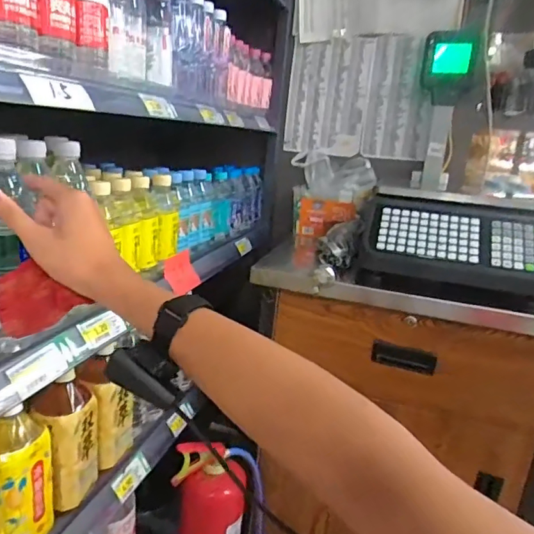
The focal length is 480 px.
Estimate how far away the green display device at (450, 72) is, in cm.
118.8
